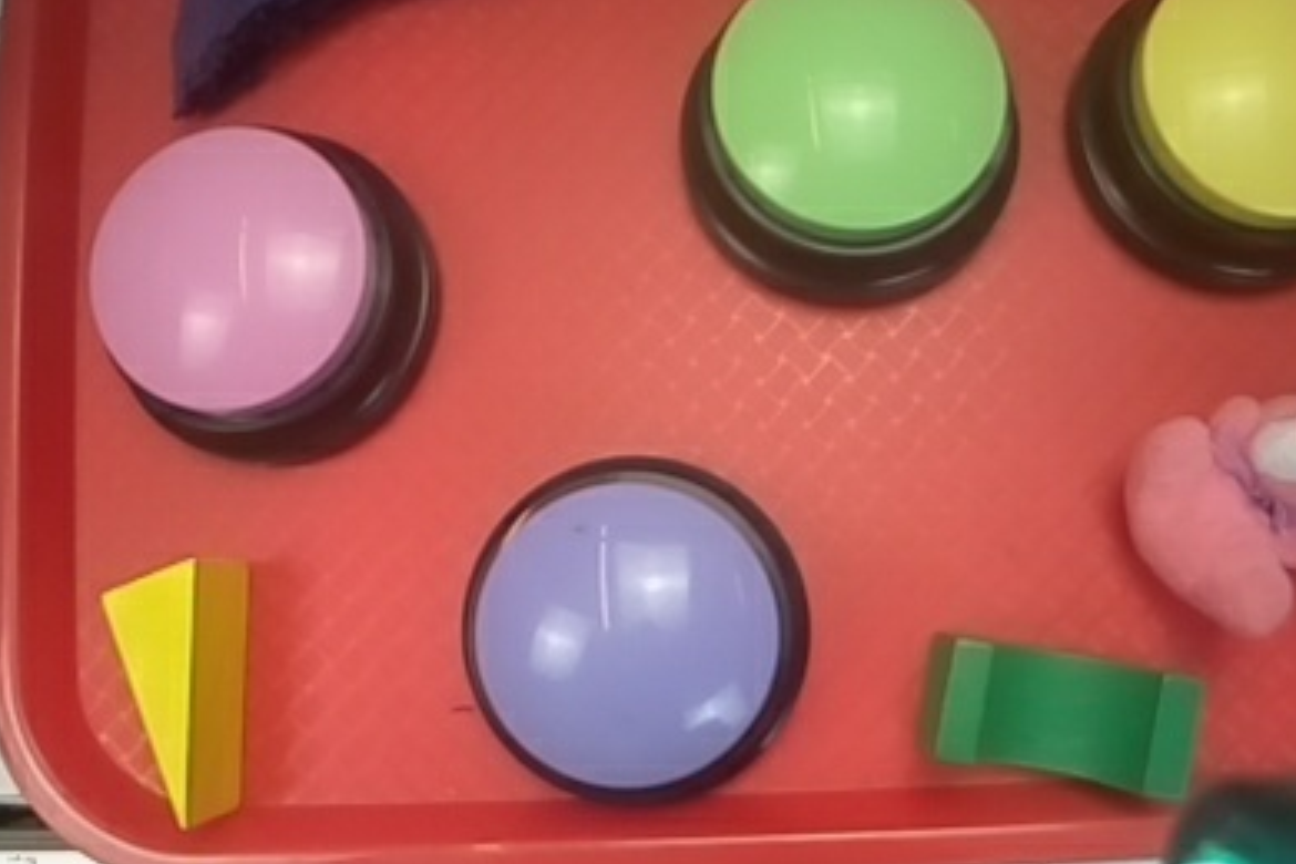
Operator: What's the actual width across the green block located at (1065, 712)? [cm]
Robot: Maybe 3.0 centimetres.
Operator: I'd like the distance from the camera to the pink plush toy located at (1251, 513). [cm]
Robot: It's about 26.4 centimetres away.
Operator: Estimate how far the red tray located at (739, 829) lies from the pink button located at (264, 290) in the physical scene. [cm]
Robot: Approximately 17.4 centimetres.
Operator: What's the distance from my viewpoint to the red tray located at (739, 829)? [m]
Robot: I'd say 0.270 metres.
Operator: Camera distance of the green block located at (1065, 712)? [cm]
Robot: The depth is 26.9 centimetres.
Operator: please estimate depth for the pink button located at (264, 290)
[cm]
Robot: Estimated at 26.0 centimetres.
